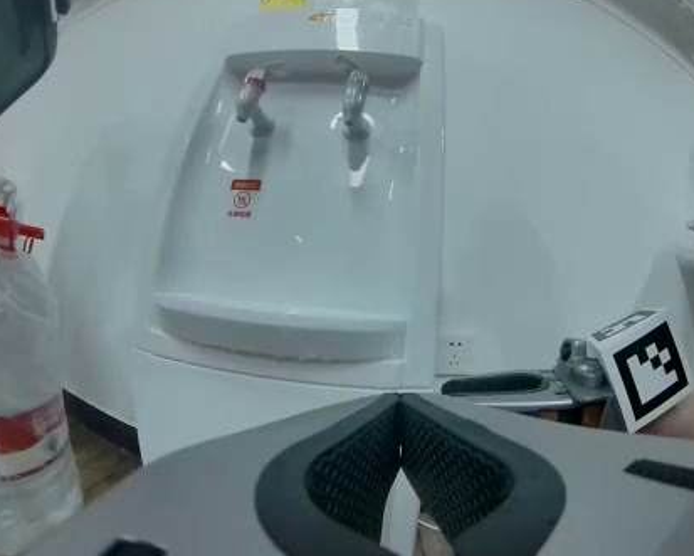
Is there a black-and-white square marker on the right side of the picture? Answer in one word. Yes
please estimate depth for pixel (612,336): 0.115 meters.
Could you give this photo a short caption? Gripper facing a white appliance
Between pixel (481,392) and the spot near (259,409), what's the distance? 0.196 meters.
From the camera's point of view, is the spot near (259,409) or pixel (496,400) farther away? The spot near (259,409).
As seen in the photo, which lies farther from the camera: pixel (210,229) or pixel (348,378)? Pixel (210,229).
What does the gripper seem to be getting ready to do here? Use the water dispenser
